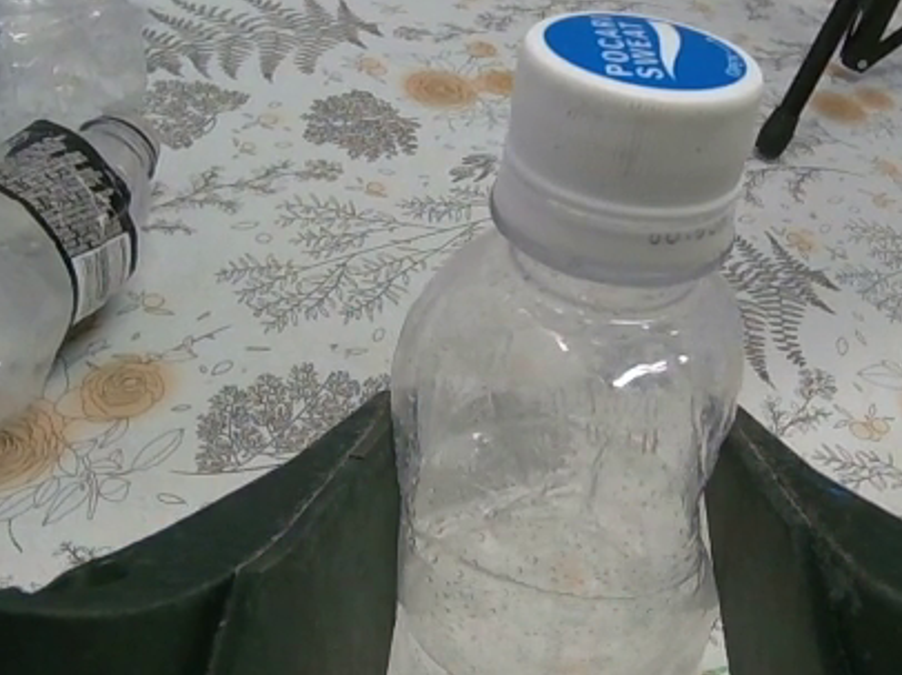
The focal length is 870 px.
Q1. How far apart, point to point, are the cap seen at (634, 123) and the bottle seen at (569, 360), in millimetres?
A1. 34

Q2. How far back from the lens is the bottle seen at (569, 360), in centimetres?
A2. 11.4

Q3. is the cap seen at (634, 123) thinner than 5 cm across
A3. yes

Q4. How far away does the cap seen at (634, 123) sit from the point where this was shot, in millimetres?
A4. 95

